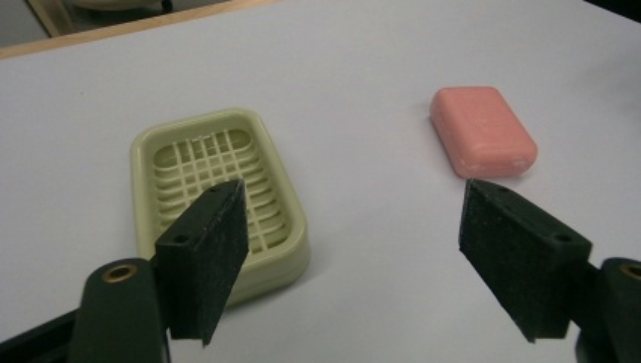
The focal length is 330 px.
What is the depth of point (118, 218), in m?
0.206
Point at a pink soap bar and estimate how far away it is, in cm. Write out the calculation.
Position in the image: (489, 142)
Opposite edges: (444, 148), (514, 115)
Span in the image = √((514 − 444)² + (148 − 115)²) = 77 px
True span ≈ 5.5 cm
Depth = focal length × true span / span in the image = 330 × 5.5 / 77 = 23.6 cm
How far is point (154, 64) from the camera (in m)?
0.315
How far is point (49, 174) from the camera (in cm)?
22.6
